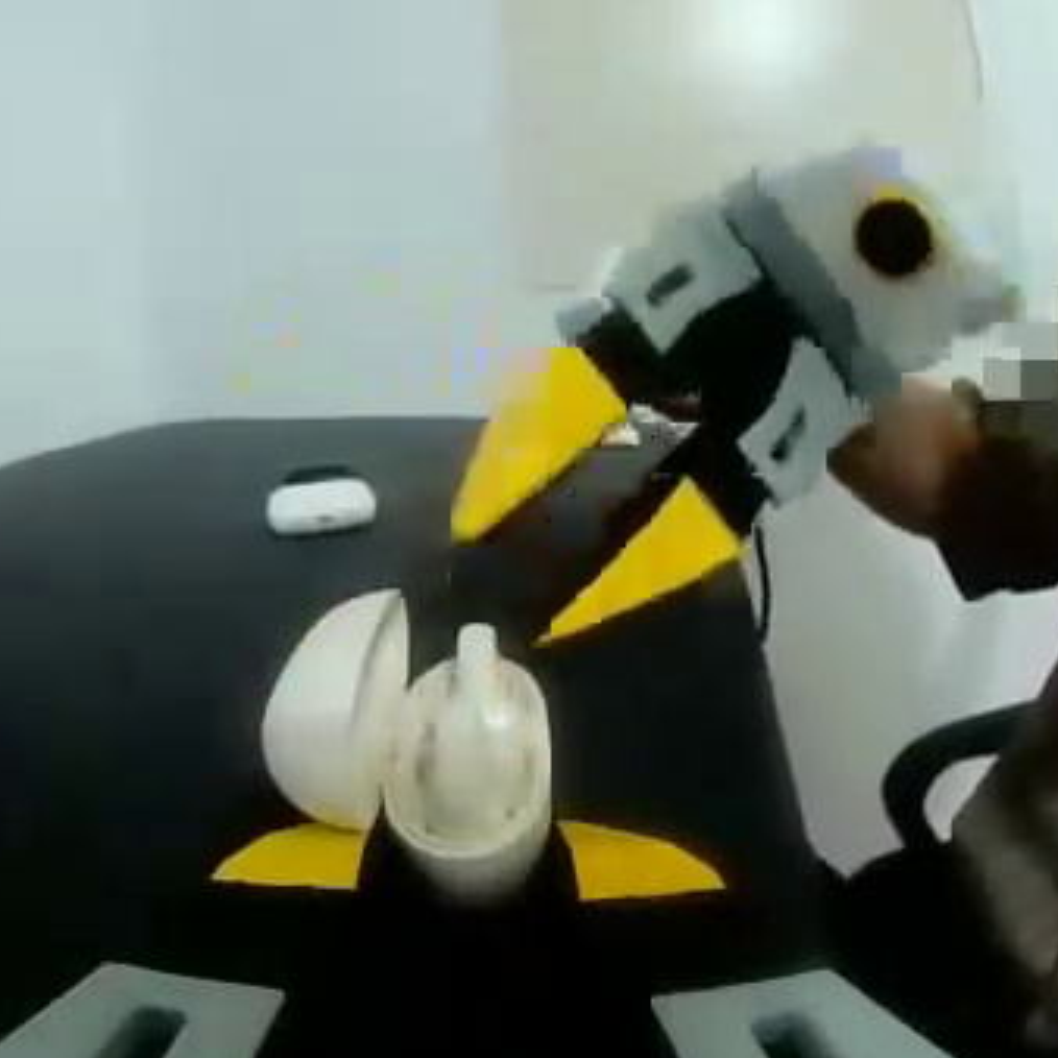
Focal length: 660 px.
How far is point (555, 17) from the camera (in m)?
0.60
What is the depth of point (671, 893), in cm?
8.0
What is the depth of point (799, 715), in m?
0.77
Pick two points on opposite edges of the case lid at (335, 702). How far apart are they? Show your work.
Physical size ≈ 2.0 cm
Edges: (273, 687), (389, 715)
Size in the image = √((389 - 273)² + (715 - 687)²) = 119 px
